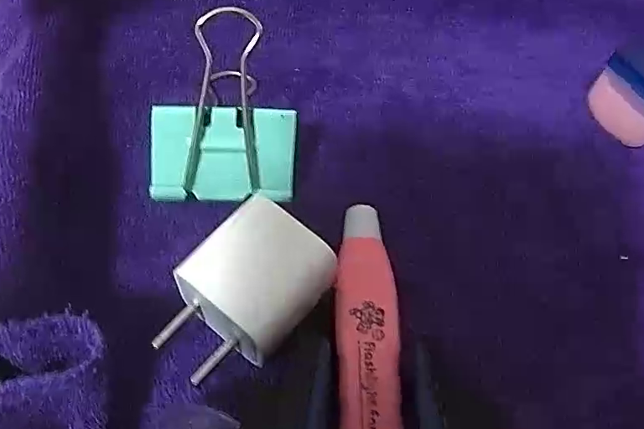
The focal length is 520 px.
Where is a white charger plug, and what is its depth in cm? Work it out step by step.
Position in the image: (259, 281)
Endpoints: (191, 252), (286, 336)
Span in pixels = √((286 − 191)² + (336 − 252)²) = 127 px
Actual span ≈ 2.9 cm
Depth = focal length × actual span / span in pixels = 520 × 2.9 / 127 = 11.9 cm
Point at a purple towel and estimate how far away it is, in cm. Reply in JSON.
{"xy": [464, 159], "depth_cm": 17.4}
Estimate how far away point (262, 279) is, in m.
0.111
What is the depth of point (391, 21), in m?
0.190
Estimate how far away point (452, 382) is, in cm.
9.8
